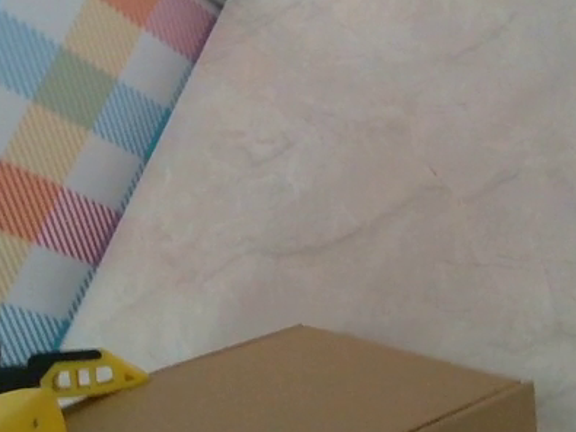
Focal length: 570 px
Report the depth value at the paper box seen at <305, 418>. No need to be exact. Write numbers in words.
twenty-six centimetres
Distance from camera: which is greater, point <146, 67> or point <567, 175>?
point <146, 67>
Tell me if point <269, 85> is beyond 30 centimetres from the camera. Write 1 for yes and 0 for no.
1
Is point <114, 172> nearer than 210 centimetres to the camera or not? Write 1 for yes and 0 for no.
1
